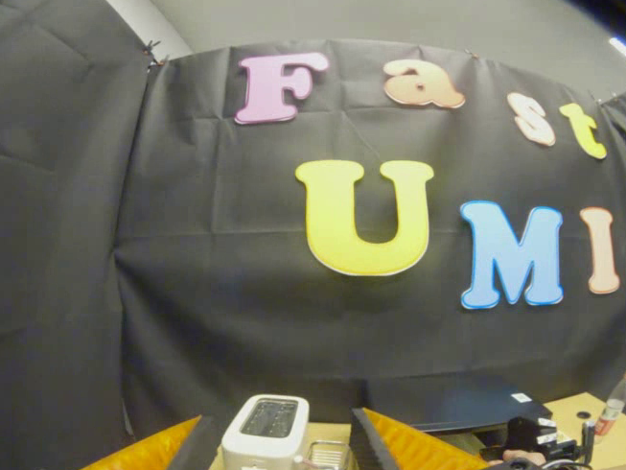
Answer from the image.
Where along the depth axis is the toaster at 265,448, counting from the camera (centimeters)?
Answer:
about 34.9 cm
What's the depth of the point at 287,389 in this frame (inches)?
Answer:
about 27.1 in
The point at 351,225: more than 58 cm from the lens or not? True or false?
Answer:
true
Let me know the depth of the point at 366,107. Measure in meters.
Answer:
about 0.819 m
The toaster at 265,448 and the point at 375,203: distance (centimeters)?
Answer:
about 65.7 cm
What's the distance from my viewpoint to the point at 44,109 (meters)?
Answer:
about 0.429 m
